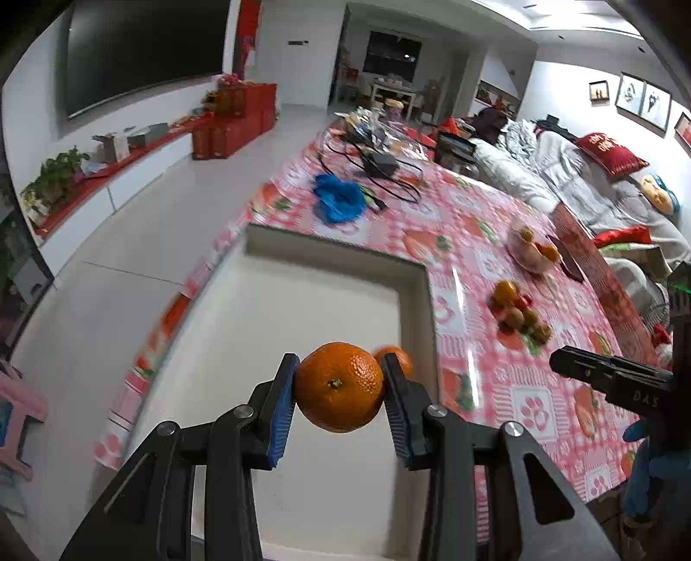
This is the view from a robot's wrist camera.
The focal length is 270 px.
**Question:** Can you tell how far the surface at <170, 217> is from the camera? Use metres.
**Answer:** ~1.191 meters

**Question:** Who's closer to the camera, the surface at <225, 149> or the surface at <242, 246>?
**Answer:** the surface at <242, 246>

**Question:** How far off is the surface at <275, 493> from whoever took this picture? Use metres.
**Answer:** ~0.144 meters

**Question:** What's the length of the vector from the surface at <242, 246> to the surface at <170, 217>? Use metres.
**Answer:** ~1.270 meters

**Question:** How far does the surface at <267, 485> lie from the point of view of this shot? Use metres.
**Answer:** ~0.146 meters

